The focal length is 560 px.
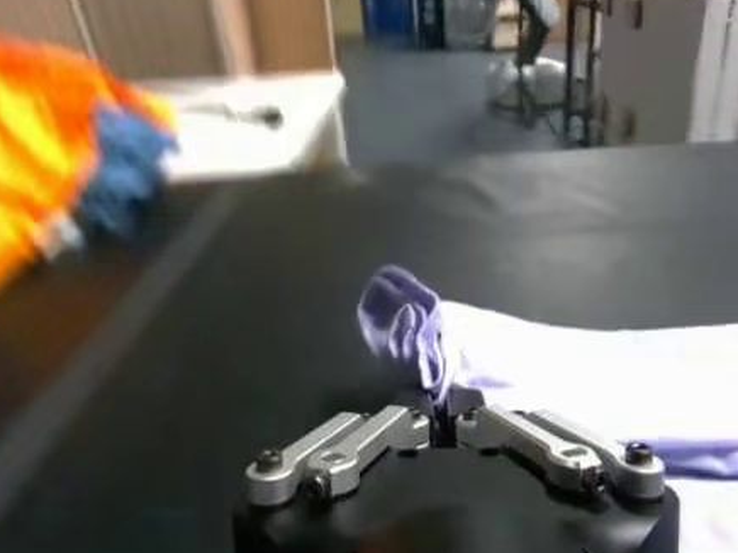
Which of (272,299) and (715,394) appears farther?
(272,299)

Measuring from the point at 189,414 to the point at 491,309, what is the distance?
193mm

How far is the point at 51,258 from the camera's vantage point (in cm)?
51.4

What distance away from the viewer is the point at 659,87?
1356 mm

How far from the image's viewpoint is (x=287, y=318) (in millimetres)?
385

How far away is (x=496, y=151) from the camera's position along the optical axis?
303.2cm

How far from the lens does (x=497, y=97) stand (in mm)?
3715

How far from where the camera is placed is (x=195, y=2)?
5.636ft

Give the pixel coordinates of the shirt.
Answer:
(406,323)

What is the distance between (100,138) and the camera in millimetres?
571

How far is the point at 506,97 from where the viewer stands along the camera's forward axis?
144.28 inches

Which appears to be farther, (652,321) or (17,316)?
(17,316)

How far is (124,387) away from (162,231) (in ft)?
0.74

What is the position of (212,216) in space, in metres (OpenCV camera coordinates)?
(-0.150, -0.059, 0.555)

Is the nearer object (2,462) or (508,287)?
(2,462)

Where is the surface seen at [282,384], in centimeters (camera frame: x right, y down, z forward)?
(-4.9, 6.2, 32.7)

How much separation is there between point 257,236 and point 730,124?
1.20m

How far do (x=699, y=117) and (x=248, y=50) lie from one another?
1525mm
